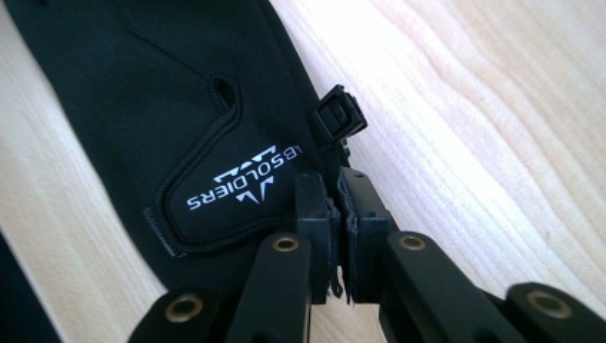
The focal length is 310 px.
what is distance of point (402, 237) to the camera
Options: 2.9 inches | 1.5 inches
2.9 inches
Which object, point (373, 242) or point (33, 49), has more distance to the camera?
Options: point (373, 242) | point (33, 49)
point (33, 49)
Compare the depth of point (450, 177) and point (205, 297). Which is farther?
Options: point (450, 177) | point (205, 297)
point (450, 177)
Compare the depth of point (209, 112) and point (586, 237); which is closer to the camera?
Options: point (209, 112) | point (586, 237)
point (209, 112)
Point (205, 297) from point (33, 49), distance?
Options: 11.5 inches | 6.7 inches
6.7 inches
